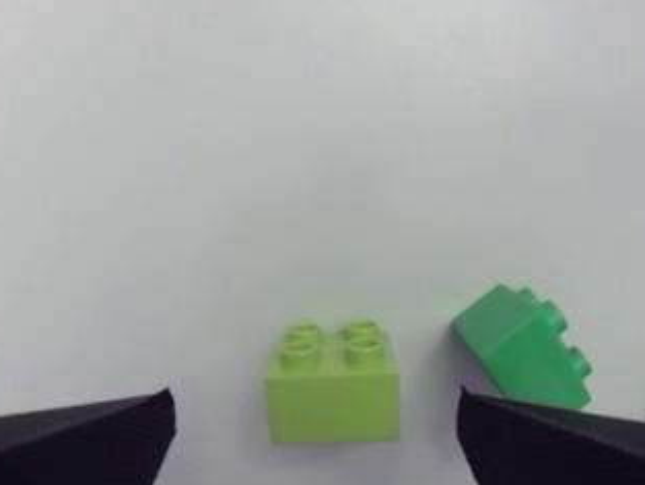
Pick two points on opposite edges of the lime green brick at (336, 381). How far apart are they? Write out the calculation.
Physical size ≈ 3.0 cm
Opposite edges: (264, 381), (398, 381)
Size in pixels = 398 - 264 = 134 px
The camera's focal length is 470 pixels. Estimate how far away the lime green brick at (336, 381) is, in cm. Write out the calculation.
Distance from the camera = focal length * physical size / size in pixels = 470 * 3.0 / 134 = 10.5 cm
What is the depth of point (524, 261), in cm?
12.8
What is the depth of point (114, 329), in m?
0.14
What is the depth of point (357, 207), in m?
0.13
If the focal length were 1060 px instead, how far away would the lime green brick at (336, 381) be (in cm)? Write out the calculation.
Distance from the camera = focal length * physical size / size in pixels = 1060 * 3.0 / 134 = 23.7 cm
